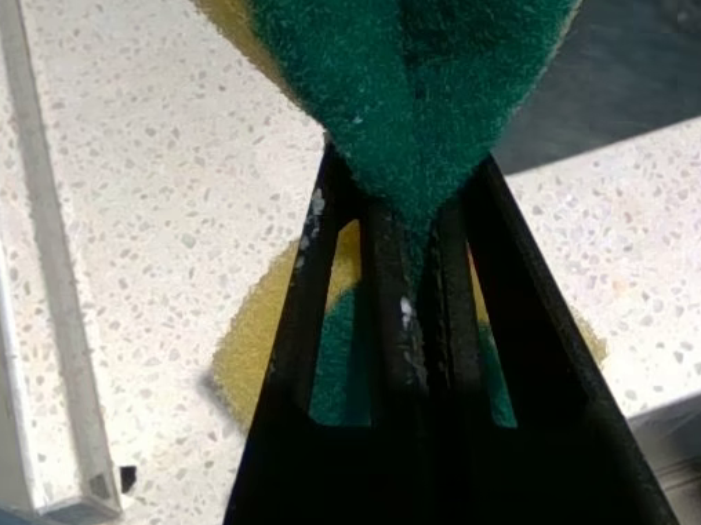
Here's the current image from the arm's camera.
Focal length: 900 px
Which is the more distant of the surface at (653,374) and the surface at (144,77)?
the surface at (144,77)
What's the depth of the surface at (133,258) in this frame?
345 mm
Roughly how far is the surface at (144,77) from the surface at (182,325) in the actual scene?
114 mm
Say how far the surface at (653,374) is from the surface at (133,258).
193 mm
